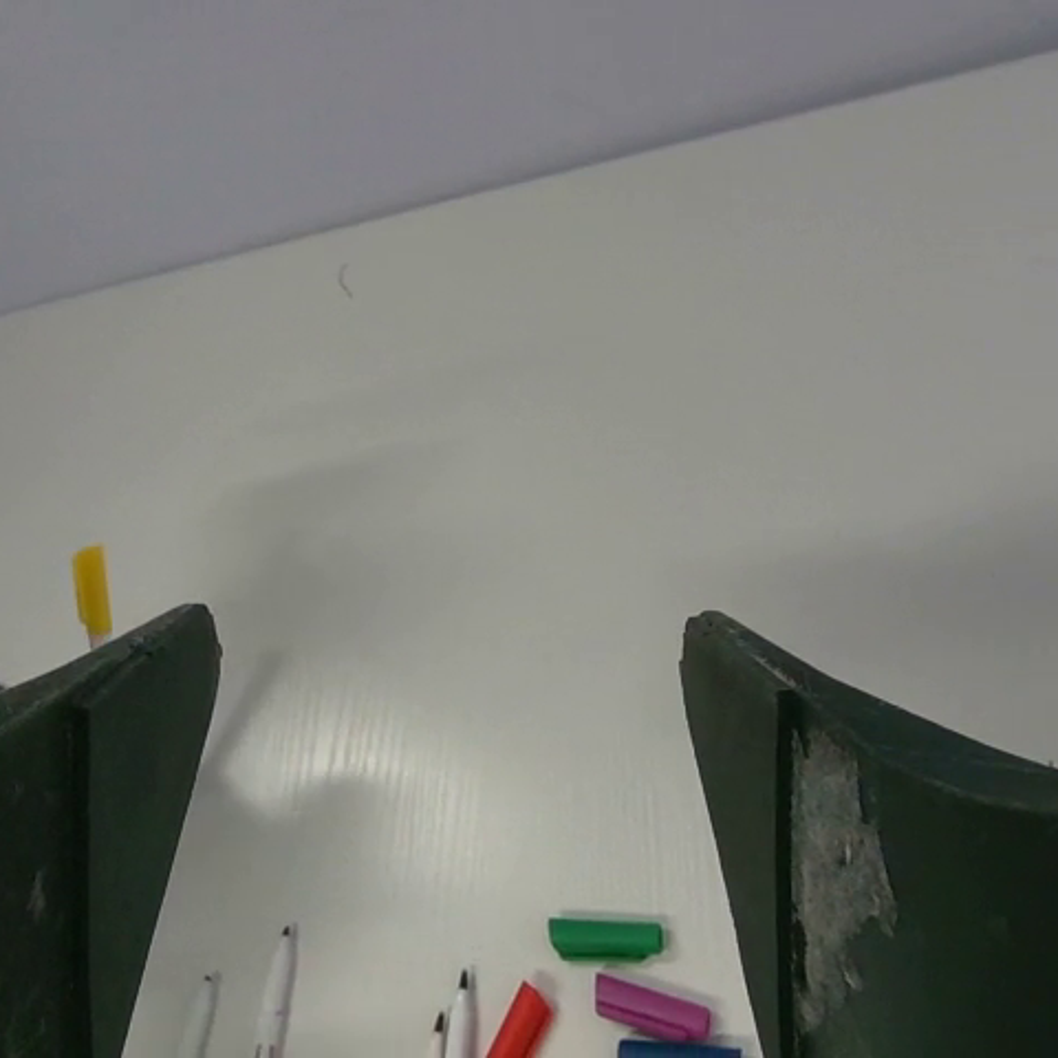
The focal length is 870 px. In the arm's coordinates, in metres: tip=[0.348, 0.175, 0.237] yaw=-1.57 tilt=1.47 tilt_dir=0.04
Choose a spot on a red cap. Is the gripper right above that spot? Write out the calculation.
Red cap: at (525, 1023)
Where the gripper would land: (685, 877)
Error right in the picture ≈ -0.062 m
Error up in the picture ≈ -0.048 m
Picture right, in the arm's axes = (cos(yaw), sin(yaw)) = (cos(-1.57), sin(-1.57)) = (0.001, -1.000)
Picture up, in the arm's axes = (-sin(yaw), cos(yaw)) = (1.000, 0.001)
Move = error right * picture right + error up * picture up = -0.062 * (0.001, -1.000) + (-0.048) * (1.000, 0.001) = (-0.048, 0.062) m
Goal = tip + move = (0.348, 0.175) + (-0.048, 0.062) = (0.300, 0.237) m
Length of the move = sqrt((-0.048)^2 + 0.062^2) = 0.078 m
Lined up (within 0.02 m)? 0.078 >= 0.02, so no
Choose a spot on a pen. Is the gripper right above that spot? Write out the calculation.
Pen: at (272, 1023)
Where the gripper would land: (685, 877)
Error right in the picture ≈ -0.169 m
Error up in the picture ≈ -0.047 m
Picture right, in the arm's axes = (cos(yaw), sin(yaw)) = (cos(-1.57), sin(-1.57)) = (0.001, -1.000)
Picture up, in the arm's axes = (-sin(yaw), cos(yaw)) = (1.000, 0.001)
Move = error right * picture right + error up * picture up = -0.169 * (0.001, -1.000) + (-0.047) * (1.000, 0.001) = (-0.047, 0.169) m
Goal = tip + move = (0.348, 0.175) + (-0.047, 0.169) = (0.301, 0.344) m
Length of the move = sqrt((-0.047)^2 + 0.169^2) = 0.175 m
Lined up (within 0.02 m)? 0.175 >= 0.02, so no
